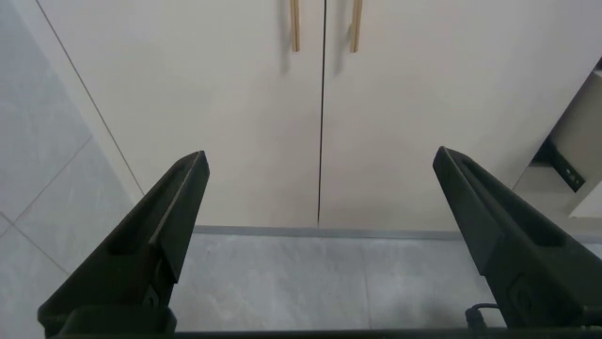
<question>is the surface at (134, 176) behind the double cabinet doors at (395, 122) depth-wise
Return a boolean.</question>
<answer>True</answer>
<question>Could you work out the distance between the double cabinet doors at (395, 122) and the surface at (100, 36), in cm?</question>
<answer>Straight line: 47.0 cm.</answer>
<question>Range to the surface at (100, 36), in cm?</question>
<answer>Depth: 43.9 cm.</answer>
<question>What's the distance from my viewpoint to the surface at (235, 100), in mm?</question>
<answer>Looks like 499 mm.</answer>
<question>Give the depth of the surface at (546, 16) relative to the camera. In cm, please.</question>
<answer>Its depth is about 38.7 cm.</answer>
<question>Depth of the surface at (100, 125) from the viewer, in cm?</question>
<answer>Roughly 55.1 cm from the viewpoint.</answer>
